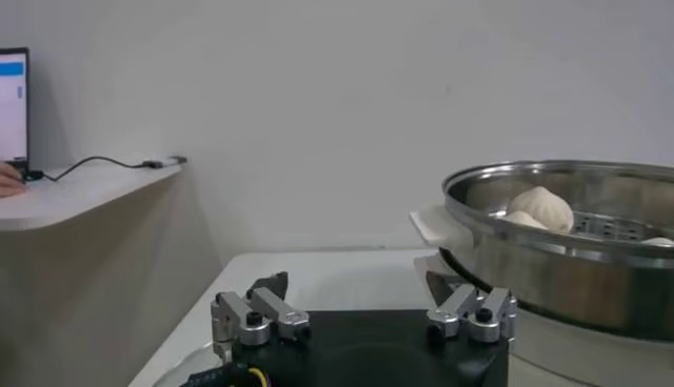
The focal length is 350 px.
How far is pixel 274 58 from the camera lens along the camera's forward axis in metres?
0.657

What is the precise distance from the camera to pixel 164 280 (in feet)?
2.655

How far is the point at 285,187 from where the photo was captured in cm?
72.5

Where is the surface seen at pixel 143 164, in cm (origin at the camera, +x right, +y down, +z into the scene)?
(-37.8, -6.2, 66.0)

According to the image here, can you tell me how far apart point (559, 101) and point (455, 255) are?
47.0cm

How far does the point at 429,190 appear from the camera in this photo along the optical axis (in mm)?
702

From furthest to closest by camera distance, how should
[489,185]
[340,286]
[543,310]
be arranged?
1. [340,286]
2. [489,185]
3. [543,310]

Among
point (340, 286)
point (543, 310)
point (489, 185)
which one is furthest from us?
point (340, 286)

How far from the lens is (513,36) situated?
61.1cm

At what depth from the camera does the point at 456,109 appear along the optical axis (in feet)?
2.145

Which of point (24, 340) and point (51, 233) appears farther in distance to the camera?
point (24, 340)

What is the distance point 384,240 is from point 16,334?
3.216ft

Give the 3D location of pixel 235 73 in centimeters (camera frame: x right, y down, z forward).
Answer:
(-20.4, -24.1, 67.1)

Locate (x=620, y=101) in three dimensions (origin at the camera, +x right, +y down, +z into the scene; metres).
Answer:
(0.512, -0.174, 0.625)

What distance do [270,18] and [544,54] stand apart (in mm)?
504

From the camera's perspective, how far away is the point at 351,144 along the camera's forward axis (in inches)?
27.15

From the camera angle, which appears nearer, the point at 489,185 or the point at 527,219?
the point at 527,219

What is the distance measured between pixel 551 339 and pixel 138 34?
80.8 centimetres

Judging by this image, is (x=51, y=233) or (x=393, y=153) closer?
(x=393, y=153)

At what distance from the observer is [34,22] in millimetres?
676

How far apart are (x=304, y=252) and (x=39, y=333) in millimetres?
747

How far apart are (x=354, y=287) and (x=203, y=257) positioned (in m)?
0.382

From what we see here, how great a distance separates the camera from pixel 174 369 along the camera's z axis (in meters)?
0.441
